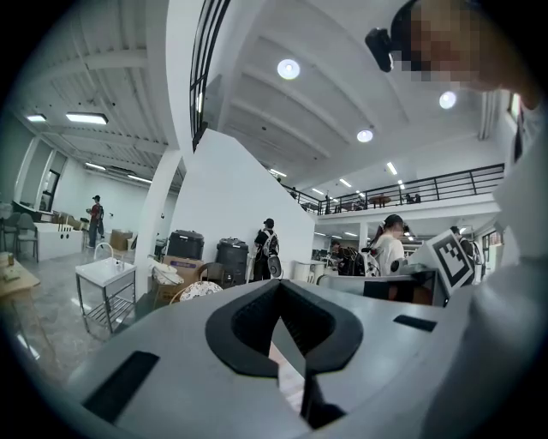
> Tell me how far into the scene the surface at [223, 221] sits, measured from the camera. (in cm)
About 277.6 centimeters.
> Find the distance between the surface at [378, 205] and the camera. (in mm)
Around 4724 millimeters.
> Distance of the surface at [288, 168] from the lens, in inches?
310.2 inches.
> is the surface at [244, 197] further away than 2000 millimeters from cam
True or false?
True.
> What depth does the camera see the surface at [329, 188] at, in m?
8.323 meters.
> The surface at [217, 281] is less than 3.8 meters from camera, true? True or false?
True.
